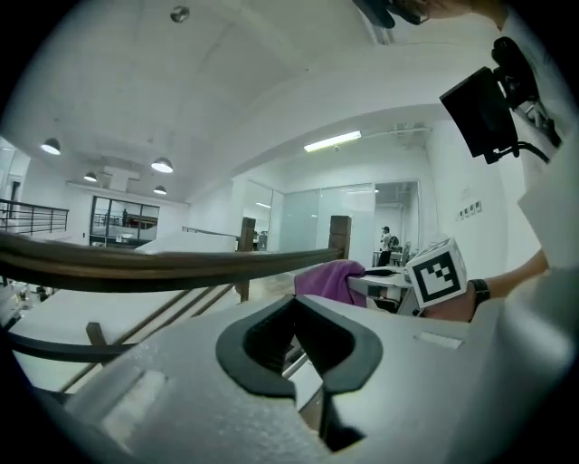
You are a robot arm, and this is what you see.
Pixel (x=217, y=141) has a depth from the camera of 3.03m.
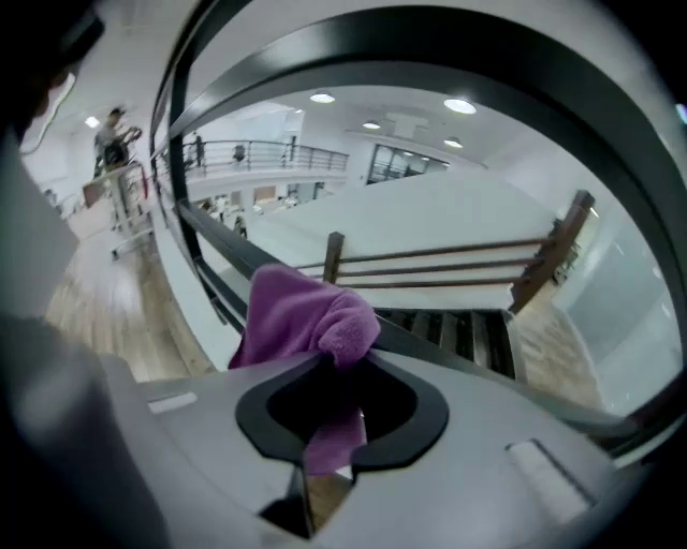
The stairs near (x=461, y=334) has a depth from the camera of 1.21m.
